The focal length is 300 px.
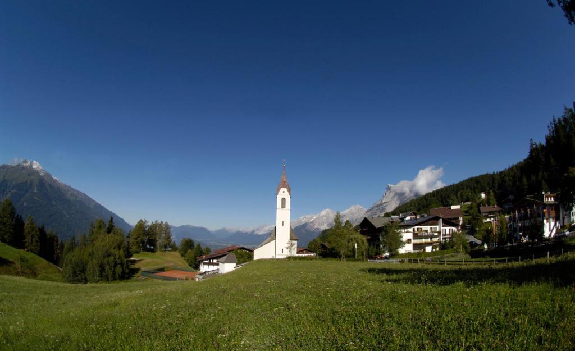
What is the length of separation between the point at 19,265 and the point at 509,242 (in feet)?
355

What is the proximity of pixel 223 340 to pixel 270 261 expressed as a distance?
45.6 m

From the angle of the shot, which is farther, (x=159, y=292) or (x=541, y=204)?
(x=541, y=204)

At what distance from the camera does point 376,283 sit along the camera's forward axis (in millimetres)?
14023

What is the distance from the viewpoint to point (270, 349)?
22.6 ft

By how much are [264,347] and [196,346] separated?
71.0 inches

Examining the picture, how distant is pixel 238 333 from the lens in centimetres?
820

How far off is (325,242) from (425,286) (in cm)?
6072

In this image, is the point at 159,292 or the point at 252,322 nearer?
the point at 252,322

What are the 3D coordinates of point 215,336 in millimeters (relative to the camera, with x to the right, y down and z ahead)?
(-1927, 4338, 8156)

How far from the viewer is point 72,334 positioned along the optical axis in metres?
9.27

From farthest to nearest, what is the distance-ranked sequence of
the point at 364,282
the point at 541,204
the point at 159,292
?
the point at 541,204, the point at 159,292, the point at 364,282

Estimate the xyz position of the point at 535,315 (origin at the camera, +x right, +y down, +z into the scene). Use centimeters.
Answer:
(527, 297, 643)

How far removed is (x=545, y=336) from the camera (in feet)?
18.3

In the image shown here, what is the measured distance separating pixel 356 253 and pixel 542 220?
44946 mm

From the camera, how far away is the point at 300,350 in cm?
662

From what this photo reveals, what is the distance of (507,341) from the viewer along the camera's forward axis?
5.53m

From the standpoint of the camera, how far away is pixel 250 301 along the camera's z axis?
41.2ft

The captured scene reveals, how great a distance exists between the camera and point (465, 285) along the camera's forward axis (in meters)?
10.6

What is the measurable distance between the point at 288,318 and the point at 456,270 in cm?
1413

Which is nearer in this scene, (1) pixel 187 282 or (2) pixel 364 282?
(2) pixel 364 282

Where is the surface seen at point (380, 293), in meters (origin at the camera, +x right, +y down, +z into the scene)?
(3.29, 4.17, 10.72)

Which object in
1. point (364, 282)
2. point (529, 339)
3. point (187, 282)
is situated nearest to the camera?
point (529, 339)
